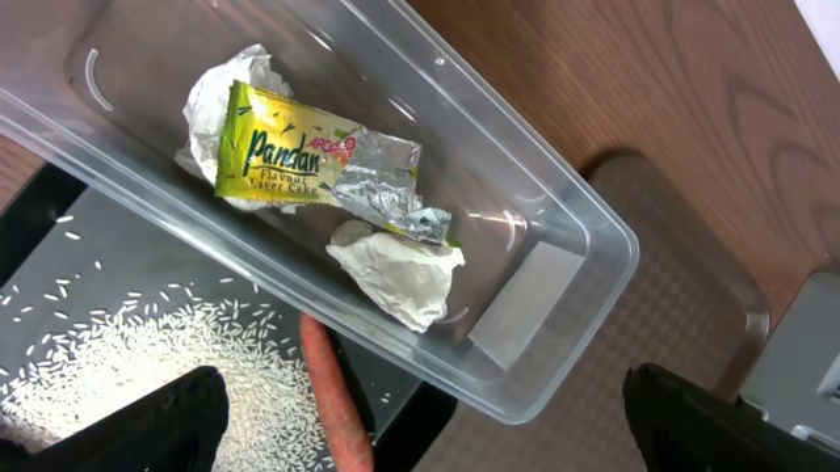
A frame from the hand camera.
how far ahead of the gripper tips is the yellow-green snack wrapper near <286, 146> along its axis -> 15.1 centimeters
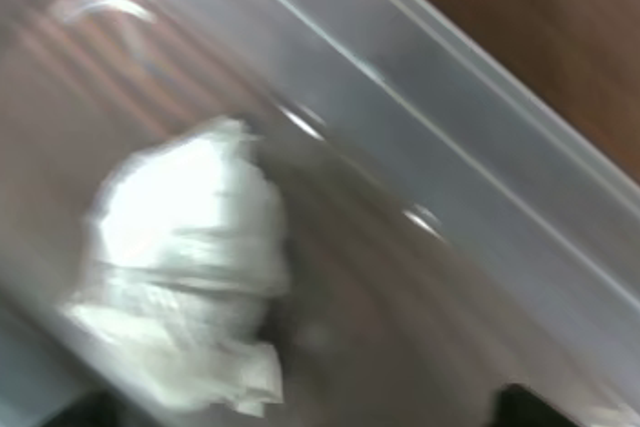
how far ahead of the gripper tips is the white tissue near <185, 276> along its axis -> 7.3 centimeters
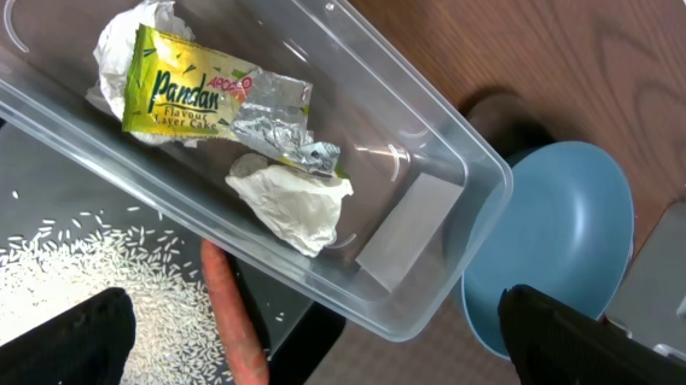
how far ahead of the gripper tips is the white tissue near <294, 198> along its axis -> 15.6 centimeters
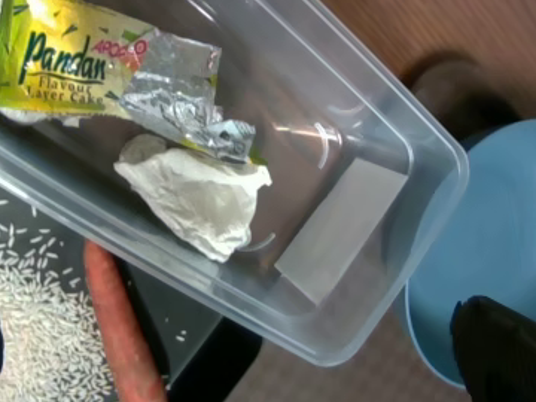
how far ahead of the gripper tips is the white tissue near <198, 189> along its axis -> 15.6 centimeters
